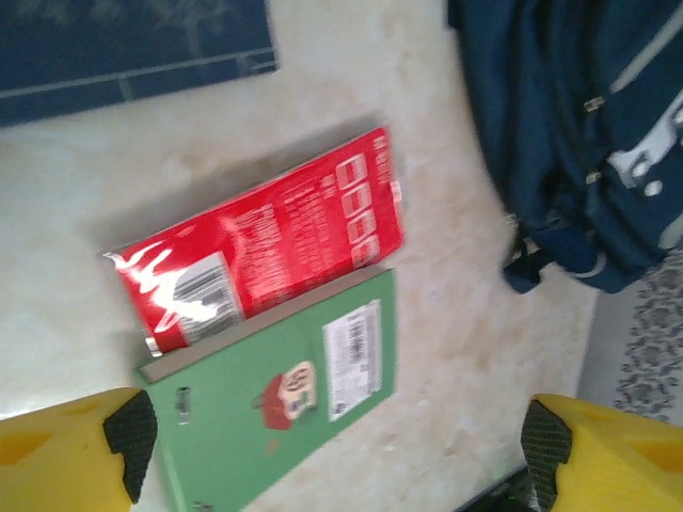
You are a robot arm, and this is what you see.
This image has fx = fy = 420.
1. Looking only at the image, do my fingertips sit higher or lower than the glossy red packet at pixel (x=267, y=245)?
Lower.
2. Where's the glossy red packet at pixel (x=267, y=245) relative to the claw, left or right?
Left.
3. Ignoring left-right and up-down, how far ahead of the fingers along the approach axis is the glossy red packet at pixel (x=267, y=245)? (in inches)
4.2 in.
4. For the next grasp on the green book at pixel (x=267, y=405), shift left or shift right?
Left.
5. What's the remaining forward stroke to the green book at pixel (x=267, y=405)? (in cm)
7.9 cm.
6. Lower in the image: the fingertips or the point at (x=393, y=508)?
The point at (x=393, y=508).
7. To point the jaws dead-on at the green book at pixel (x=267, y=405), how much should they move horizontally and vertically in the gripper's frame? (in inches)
1.3 in left, 3.1 in down.
